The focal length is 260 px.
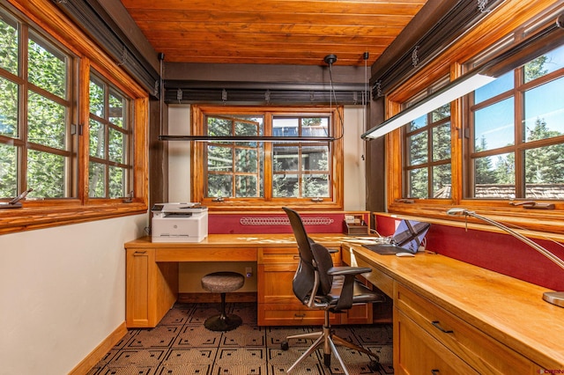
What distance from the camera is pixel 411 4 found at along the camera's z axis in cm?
207

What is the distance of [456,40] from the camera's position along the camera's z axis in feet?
6.13

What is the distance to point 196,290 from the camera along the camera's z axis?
120 inches

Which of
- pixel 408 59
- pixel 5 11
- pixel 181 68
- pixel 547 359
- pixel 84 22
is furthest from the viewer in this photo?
pixel 181 68

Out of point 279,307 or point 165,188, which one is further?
point 165,188

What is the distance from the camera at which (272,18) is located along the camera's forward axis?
2.19m

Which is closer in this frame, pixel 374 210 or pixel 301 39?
pixel 301 39

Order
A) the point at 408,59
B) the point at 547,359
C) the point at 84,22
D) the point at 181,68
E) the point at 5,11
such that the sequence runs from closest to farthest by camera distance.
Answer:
the point at 547,359
the point at 5,11
the point at 84,22
the point at 408,59
the point at 181,68

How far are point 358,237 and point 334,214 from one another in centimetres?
40

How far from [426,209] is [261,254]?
151 cm

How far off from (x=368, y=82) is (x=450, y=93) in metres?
1.77

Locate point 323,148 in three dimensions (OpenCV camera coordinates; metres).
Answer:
(0.53, -0.50, 3.24)

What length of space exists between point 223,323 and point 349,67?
3094 millimetres

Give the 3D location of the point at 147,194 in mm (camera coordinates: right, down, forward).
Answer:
(-1456, 81, 2775)

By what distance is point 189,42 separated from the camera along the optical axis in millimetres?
2533

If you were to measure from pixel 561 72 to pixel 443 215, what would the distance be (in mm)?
1060

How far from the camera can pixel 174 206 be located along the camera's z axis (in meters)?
2.52

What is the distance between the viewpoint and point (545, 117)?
4.71 feet

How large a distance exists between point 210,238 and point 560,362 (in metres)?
2.52

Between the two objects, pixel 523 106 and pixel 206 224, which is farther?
pixel 206 224

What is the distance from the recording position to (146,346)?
2148 mm

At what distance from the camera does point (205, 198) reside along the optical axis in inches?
123

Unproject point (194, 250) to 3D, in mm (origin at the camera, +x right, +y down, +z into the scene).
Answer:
(-816, 586, 2383)
